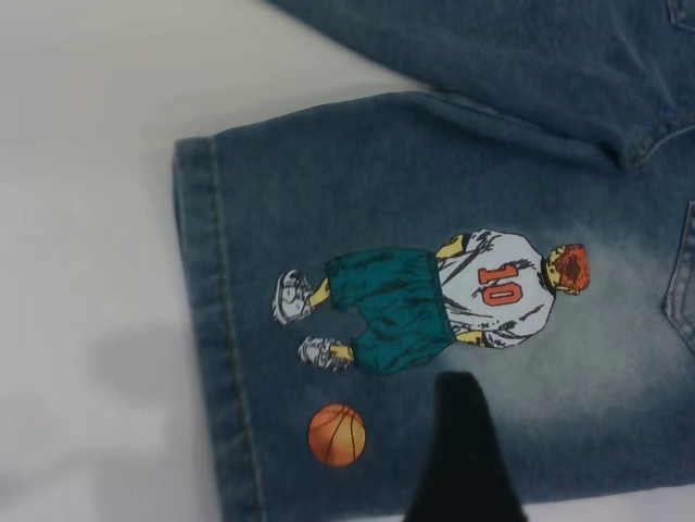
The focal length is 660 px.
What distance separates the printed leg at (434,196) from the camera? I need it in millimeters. roughly 294mm
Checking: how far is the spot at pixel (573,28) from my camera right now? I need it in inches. roughly 12.1in
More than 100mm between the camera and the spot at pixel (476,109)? yes
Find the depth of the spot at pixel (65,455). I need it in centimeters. roughly 26.3cm
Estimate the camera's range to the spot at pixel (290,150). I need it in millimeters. roughly 290mm
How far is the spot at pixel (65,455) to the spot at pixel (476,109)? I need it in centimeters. roughly 22.2cm
